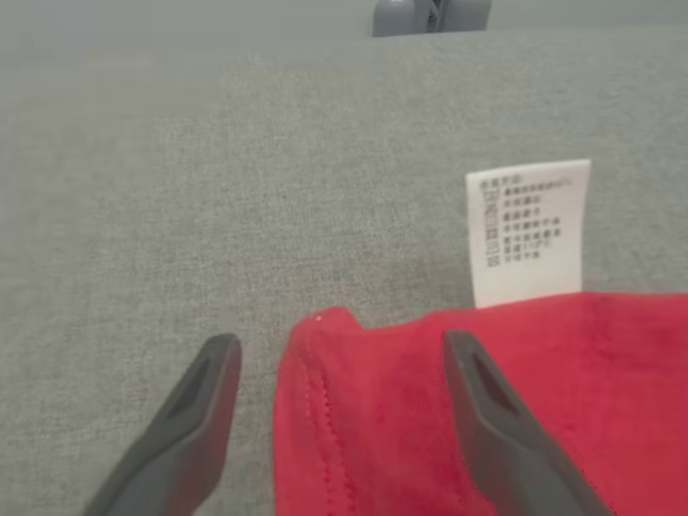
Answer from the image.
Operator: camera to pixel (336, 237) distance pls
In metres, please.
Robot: 0.155 metres
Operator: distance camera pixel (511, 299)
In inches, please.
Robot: 4.9 inches
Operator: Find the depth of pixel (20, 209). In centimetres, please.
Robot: 15.8 centimetres
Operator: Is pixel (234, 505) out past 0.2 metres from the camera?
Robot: no
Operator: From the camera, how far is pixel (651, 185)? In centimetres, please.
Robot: 17.6 centimetres
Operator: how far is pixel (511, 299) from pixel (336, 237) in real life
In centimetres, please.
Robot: 5.6 centimetres
